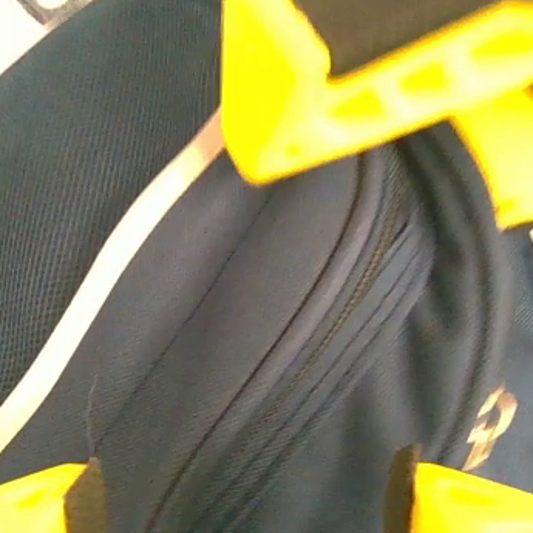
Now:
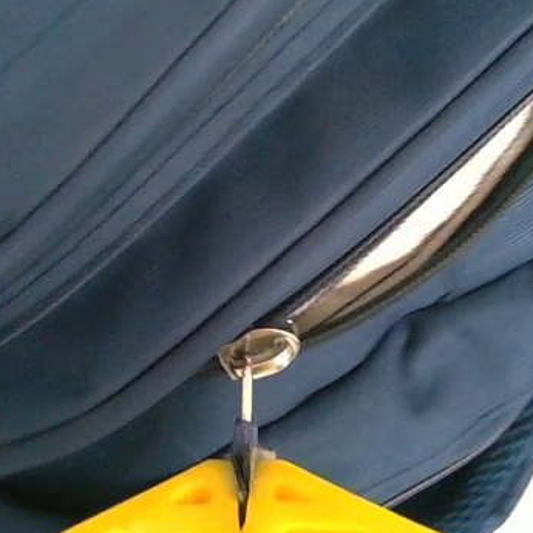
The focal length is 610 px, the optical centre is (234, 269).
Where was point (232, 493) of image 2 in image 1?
on the gripper
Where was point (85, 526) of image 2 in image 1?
on the gripper
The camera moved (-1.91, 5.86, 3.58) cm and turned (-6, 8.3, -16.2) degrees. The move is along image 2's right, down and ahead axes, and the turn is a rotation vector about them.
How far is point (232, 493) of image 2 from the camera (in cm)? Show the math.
Match in image 1: it moves with the camera, so can't triangulate
Depth ~ 8.0 cm
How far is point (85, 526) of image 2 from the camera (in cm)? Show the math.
Match in image 1: it moves with the camera, so can't triangulate
Depth ~ 7.2 cm
